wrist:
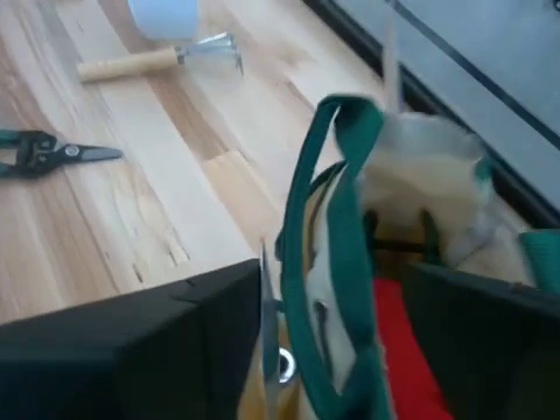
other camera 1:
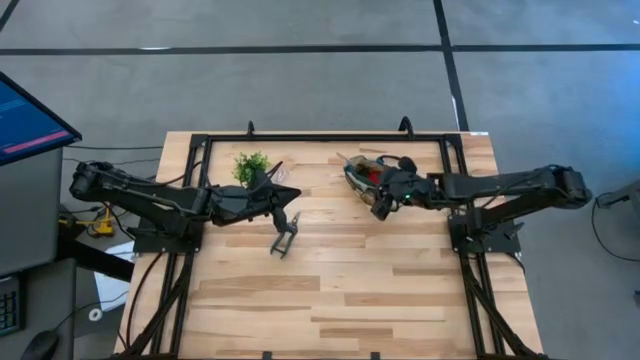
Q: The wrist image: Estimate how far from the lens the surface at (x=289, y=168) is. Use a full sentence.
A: From where the picture was taken, the surface at (x=289, y=168) is about 34.1 centimeters away.
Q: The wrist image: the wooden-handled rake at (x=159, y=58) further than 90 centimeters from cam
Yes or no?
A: No
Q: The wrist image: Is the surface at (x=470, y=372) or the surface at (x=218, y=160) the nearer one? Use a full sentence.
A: Of the surface at (x=470, y=372) and the surface at (x=218, y=160), the one in front from the camera's view is the surface at (x=470, y=372).
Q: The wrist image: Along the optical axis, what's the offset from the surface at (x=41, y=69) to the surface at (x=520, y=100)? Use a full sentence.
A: From the camera, the surface at (x=520, y=100) is more distant than the surface at (x=41, y=69) by 142.3 centimeters.
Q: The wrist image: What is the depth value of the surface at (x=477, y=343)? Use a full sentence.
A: Relative to the camera, the surface at (x=477, y=343) sits at a depth of 7.6 centimeters.
